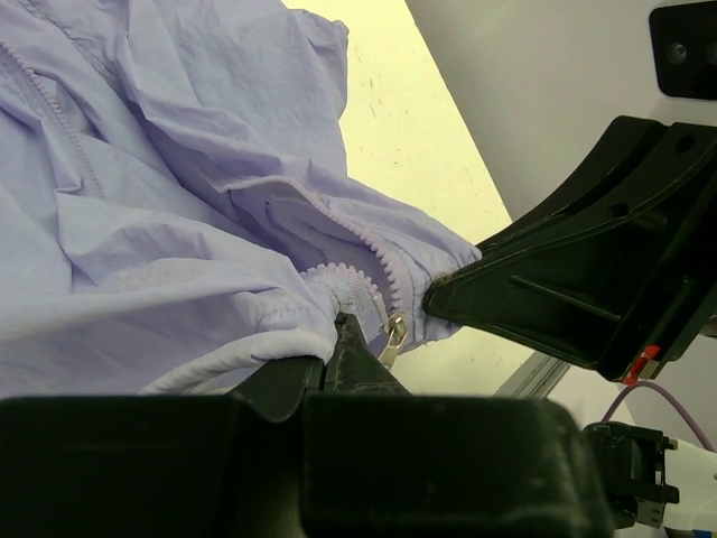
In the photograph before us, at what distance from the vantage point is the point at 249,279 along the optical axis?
161mm

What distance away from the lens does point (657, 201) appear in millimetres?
158

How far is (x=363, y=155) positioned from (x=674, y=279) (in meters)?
0.382

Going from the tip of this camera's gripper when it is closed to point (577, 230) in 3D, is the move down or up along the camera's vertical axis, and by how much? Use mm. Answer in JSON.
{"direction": "up", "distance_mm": 33}

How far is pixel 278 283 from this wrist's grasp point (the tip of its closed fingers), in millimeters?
25

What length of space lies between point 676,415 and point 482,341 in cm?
37.2

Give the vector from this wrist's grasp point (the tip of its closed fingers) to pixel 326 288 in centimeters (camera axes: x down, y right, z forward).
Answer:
(-1.1, -0.3, 0.9)

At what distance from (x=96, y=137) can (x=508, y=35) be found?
584mm

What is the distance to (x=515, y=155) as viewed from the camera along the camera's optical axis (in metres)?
0.684

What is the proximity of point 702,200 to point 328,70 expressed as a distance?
1.135 ft

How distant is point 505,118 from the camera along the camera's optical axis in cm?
67.6

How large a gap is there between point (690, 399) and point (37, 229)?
806 mm

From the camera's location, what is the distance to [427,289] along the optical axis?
173 millimetres

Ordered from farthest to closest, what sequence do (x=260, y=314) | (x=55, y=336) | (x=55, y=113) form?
(x=55, y=113) → (x=55, y=336) → (x=260, y=314)

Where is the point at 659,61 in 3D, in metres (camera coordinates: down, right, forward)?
(-0.096, 0.139, 0.196)

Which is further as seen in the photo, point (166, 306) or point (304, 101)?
point (304, 101)

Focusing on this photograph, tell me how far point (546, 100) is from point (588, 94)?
0.057 m

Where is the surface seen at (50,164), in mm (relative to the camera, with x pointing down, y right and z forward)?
(-70, -191, 278)

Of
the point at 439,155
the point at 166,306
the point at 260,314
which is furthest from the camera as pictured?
the point at 439,155

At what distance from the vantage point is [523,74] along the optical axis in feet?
2.098

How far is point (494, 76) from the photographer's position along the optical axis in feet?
2.190

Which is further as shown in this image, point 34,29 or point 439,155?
point 439,155

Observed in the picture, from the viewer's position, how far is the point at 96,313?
0.667 ft

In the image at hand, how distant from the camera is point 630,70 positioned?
0.554 meters

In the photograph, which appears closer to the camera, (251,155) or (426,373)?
(251,155)

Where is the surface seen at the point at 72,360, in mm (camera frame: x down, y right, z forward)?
(44, -142, 222)

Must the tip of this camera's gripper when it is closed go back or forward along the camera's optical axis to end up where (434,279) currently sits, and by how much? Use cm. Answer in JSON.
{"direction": "forward", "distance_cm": 2.4}
